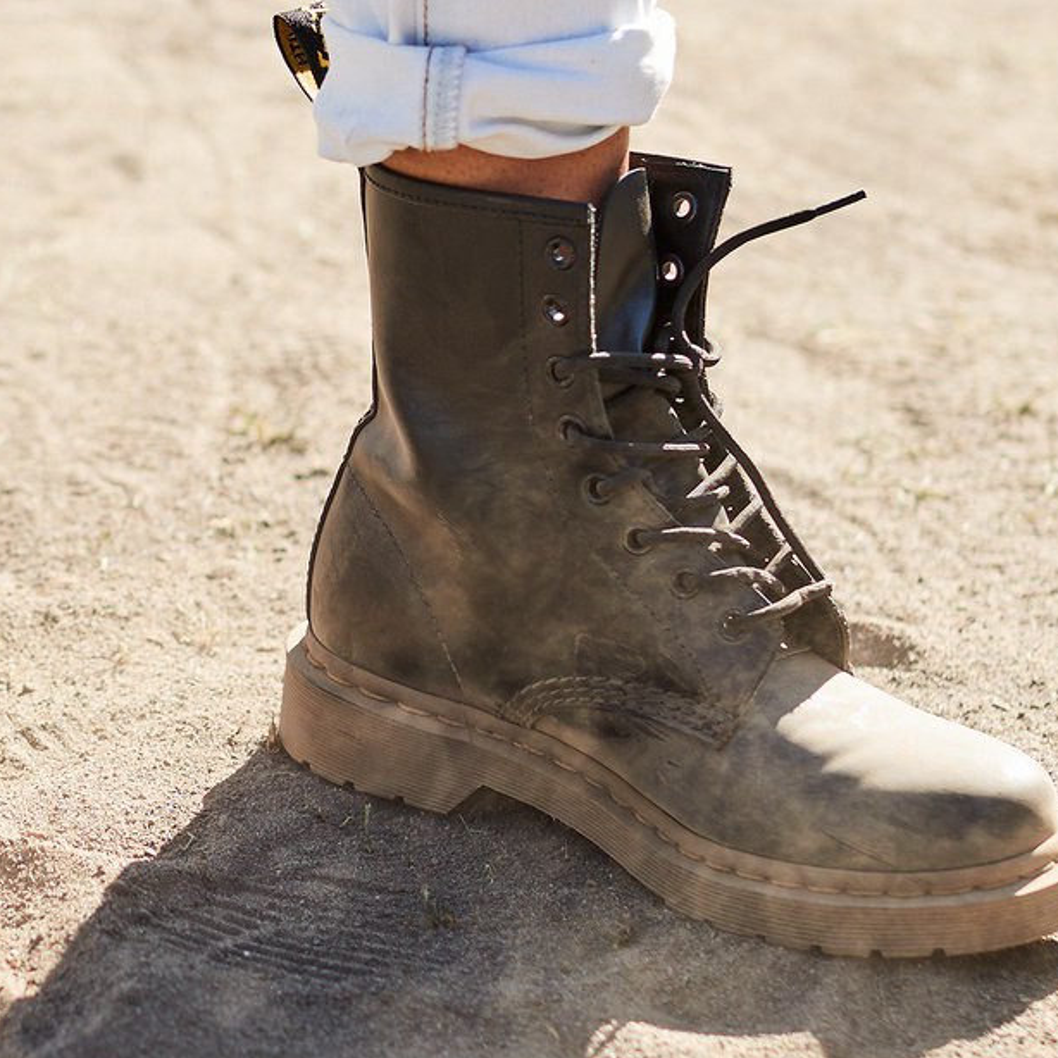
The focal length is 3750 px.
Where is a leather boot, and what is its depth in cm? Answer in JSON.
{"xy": [629, 598], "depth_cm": 126.2}
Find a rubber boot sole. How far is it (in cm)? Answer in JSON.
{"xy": [653, 840], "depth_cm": 125.6}
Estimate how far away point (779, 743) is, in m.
1.240
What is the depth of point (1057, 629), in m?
1.427
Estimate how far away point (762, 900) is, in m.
1.230
